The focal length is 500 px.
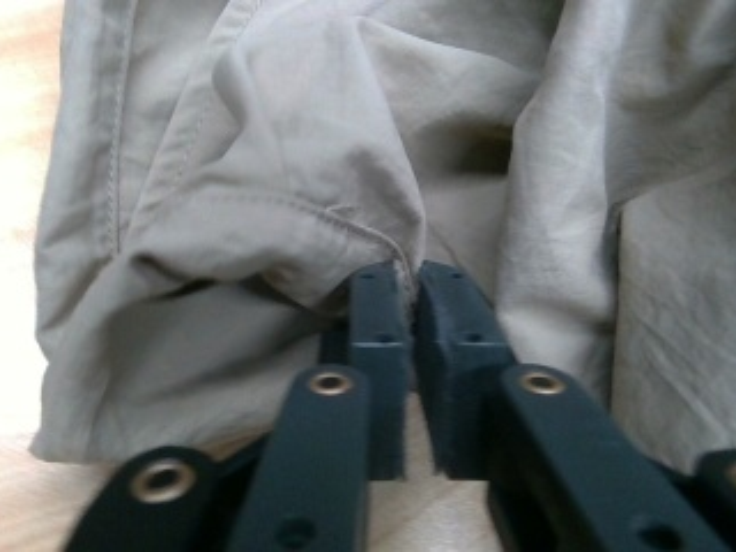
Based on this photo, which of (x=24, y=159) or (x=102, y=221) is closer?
(x=102, y=221)

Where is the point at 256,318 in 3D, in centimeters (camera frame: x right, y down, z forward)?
(-2.1, 0.8, 9.5)

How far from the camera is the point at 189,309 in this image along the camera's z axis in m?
0.09

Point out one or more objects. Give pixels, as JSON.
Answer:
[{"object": "shorts", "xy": [249, 187]}]

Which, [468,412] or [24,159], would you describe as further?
[24,159]

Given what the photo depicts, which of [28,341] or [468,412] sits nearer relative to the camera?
[468,412]

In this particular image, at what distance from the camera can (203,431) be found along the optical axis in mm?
88

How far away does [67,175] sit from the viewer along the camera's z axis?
9.7cm

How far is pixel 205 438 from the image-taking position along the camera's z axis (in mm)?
88

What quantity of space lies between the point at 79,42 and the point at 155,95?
18mm

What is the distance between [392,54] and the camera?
115mm

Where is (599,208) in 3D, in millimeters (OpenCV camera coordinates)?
(47, -14, 103)

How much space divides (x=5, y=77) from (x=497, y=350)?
0.14m

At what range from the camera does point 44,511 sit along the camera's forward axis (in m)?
0.09

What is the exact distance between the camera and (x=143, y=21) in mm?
115

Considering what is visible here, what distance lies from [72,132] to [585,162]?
0.10m

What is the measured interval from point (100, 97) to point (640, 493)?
0.12m

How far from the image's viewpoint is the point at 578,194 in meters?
0.10
